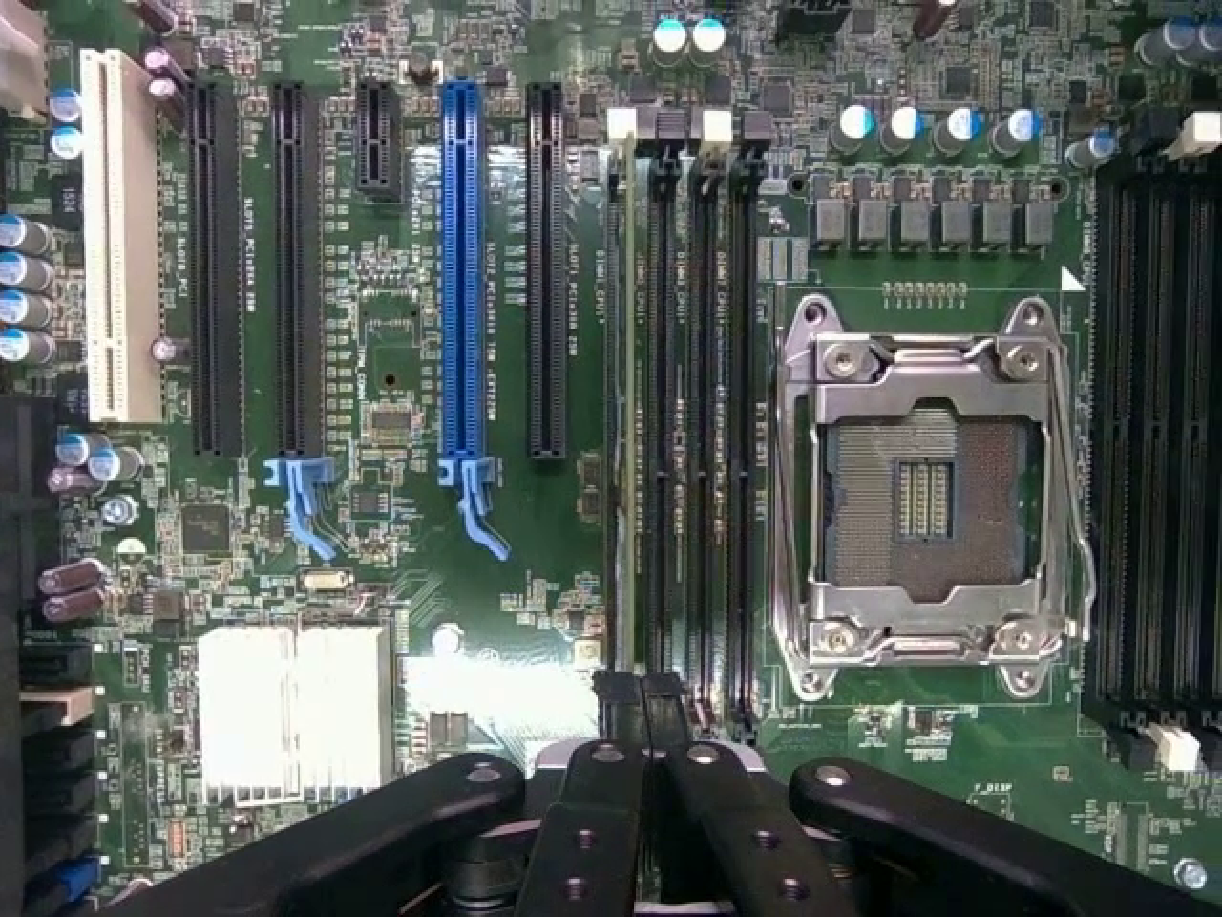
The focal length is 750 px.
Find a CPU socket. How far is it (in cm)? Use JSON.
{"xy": [930, 501], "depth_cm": 19.2}
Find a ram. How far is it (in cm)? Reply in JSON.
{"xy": [621, 383], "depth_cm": 19.1}
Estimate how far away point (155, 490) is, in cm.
19.1
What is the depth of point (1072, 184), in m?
0.191
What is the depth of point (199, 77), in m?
0.187
